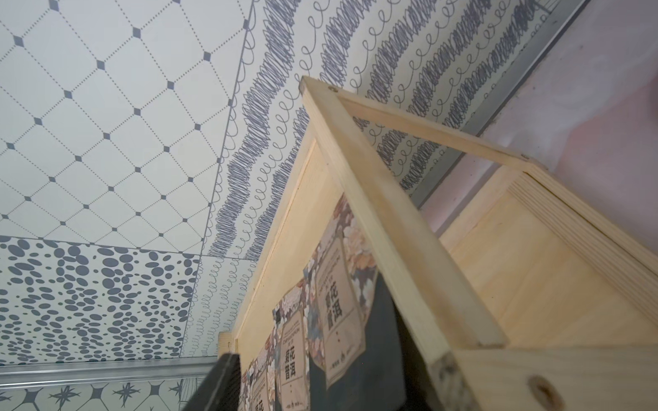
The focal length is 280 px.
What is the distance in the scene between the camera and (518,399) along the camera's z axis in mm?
61

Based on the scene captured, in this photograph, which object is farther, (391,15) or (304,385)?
(391,15)

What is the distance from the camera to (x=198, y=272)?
44.1 cm

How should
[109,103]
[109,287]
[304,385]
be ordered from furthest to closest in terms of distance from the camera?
[109,287] → [109,103] → [304,385]

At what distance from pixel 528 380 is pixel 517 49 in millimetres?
350

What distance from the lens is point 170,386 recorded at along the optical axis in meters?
0.611

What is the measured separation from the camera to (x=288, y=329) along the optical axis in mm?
178

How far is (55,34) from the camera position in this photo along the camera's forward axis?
7.96 inches

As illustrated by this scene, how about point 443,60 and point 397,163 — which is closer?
point 443,60

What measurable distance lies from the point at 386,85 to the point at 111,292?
49.8 cm

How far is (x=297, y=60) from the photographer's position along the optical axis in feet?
0.865

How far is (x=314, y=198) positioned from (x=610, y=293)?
204 millimetres

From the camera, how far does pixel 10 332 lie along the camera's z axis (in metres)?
0.429

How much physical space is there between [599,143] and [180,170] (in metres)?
0.384

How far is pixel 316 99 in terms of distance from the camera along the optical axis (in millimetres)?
153

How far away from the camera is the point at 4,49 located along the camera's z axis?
0.199 meters

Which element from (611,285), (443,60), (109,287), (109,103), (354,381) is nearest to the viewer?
(354,381)

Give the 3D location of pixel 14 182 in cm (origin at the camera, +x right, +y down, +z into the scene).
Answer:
(-33.9, -2.3, 26.9)

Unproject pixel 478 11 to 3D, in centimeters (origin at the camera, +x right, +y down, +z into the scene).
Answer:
(13.9, -17.0, 28.0)

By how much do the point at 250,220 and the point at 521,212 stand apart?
11.99 inches

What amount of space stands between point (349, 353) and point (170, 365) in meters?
0.701

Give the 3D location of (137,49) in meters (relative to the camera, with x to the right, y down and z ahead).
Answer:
(-0.164, -0.124, 0.224)

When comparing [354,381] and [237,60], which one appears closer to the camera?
[354,381]
